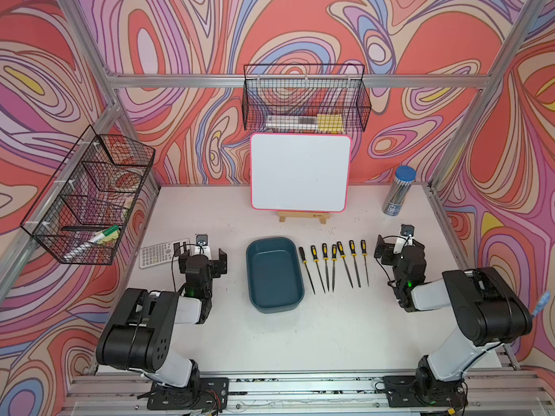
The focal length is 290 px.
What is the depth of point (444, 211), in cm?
119.7
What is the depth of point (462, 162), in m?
1.084
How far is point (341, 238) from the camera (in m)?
1.061
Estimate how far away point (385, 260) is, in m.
0.885
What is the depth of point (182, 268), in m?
0.870
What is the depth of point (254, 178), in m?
1.042
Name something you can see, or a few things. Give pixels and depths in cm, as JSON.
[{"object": "yellow box in basket", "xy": [327, 123], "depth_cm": 83.5}, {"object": "aluminium base rail", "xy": [258, 404], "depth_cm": 73.8}, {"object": "pink framed whiteboard", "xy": [289, 172], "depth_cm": 102.6}, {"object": "aluminium frame back bar", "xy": [475, 81], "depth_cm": 91.2}]
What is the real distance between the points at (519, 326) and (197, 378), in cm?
65.4
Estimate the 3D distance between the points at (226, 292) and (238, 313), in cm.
8.1
